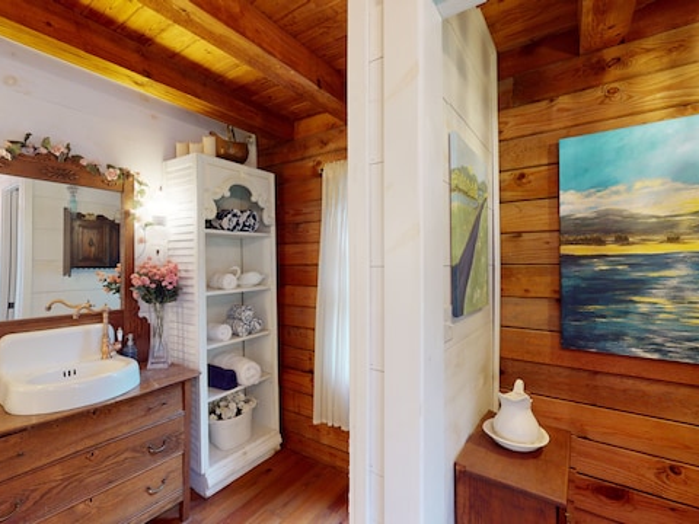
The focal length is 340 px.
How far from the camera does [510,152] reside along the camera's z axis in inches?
65.2

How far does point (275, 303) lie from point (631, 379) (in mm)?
1918

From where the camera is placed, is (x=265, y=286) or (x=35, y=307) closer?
(x=35, y=307)

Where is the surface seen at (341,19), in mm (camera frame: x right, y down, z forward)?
(-45, -1064, 1473)

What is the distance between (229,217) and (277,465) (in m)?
1.70

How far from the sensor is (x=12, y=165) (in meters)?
1.47

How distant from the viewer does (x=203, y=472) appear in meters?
1.88

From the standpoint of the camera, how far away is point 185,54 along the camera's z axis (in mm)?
1696

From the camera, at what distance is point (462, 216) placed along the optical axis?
44.9 inches

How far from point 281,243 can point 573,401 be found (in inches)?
76.8

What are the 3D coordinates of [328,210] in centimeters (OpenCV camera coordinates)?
(-16, -35, 223)

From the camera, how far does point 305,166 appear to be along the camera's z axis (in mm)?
2413

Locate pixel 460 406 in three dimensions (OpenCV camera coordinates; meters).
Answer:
(0.38, 0.51, 1.21)

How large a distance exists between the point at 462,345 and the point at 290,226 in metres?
1.63

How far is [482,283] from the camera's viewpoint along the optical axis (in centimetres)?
140

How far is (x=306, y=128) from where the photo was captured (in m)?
2.43

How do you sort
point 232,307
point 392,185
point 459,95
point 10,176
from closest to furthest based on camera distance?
point 392,185
point 459,95
point 10,176
point 232,307

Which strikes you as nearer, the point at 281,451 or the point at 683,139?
the point at 683,139

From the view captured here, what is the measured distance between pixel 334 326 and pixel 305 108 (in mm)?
1500

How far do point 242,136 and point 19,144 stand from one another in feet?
4.43

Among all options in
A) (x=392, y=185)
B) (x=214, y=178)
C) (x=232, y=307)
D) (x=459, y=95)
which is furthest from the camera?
(x=232, y=307)

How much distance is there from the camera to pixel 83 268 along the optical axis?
172 centimetres

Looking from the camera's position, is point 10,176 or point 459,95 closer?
point 459,95
